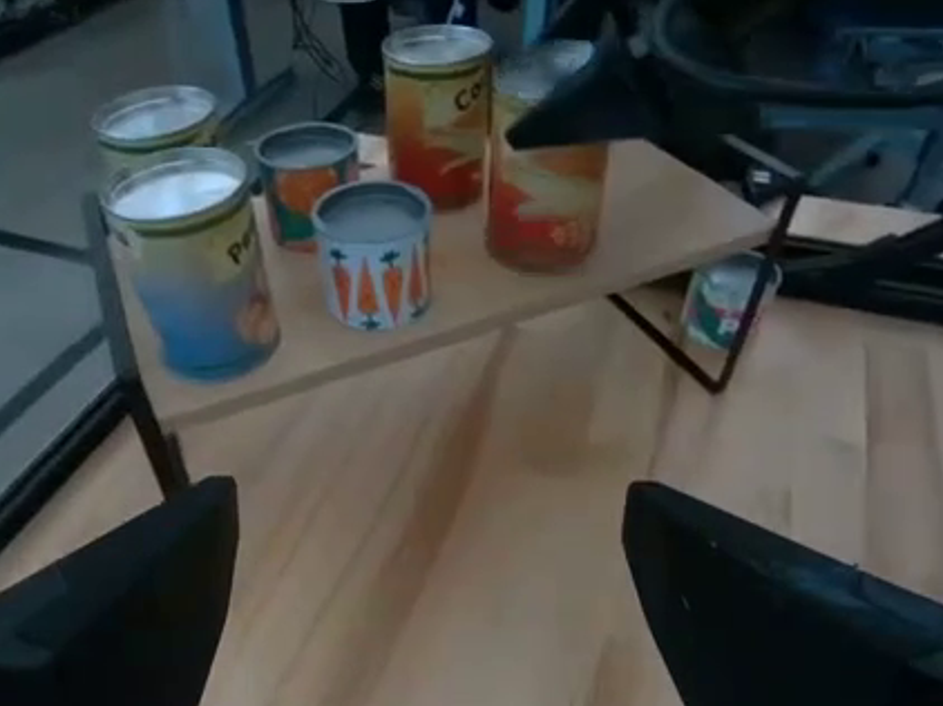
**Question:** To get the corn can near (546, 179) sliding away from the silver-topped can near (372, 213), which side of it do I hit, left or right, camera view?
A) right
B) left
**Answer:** B) left

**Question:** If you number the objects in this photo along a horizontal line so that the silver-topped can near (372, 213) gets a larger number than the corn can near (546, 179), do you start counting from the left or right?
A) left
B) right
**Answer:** B) right

